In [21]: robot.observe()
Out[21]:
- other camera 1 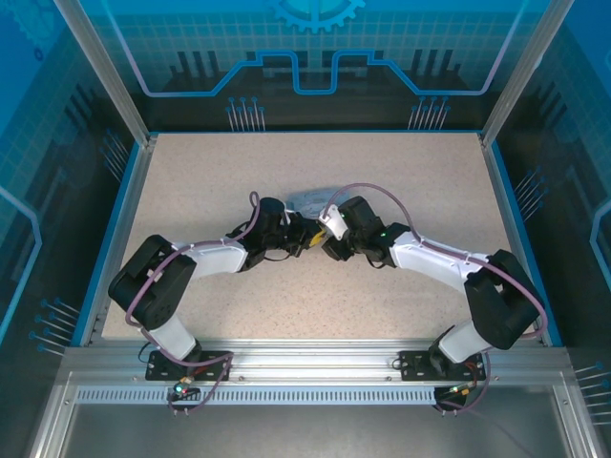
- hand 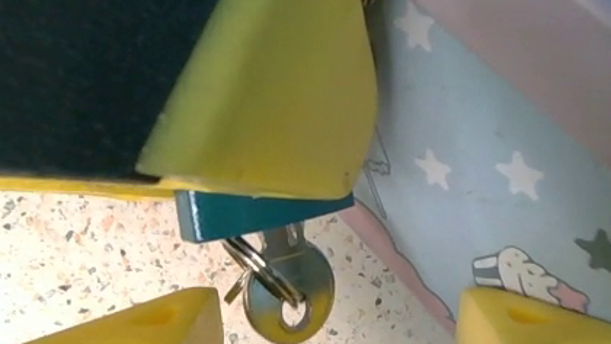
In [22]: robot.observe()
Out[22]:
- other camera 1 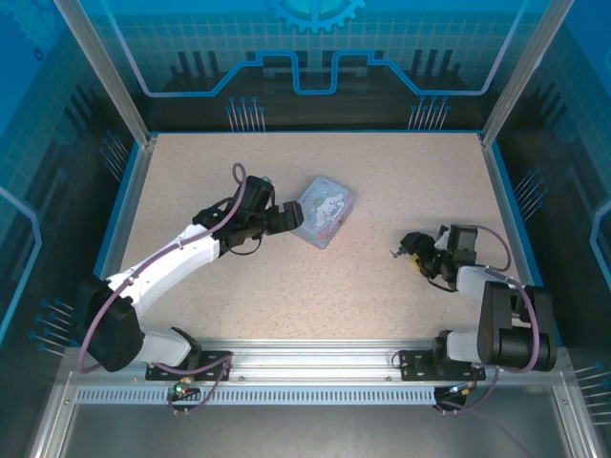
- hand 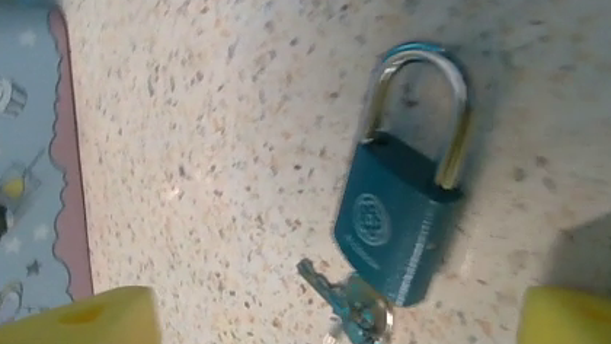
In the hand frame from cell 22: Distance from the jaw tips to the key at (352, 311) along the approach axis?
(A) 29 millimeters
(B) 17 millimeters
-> A
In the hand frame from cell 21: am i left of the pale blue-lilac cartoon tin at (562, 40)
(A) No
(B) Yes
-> B
